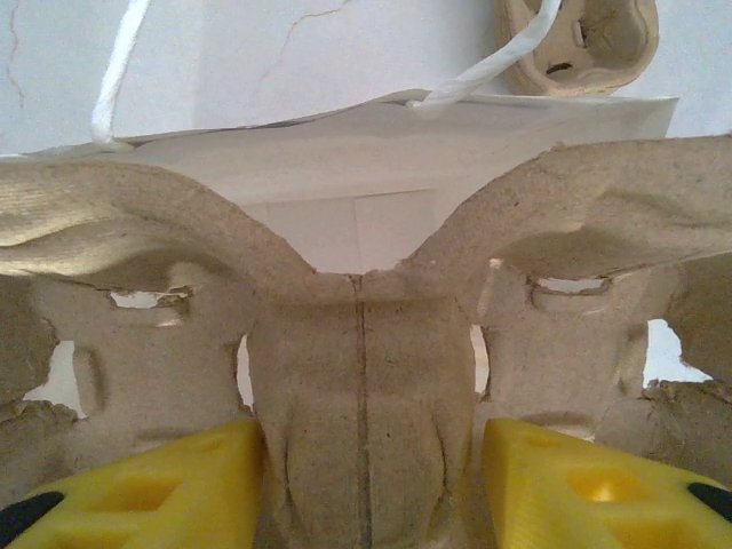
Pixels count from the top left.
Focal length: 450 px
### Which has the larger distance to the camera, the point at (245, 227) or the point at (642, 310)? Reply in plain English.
The point at (642, 310).

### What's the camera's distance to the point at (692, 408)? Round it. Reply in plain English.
Roughly 10 centimeters.

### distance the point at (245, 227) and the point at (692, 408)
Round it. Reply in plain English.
Looks like 11 centimeters.

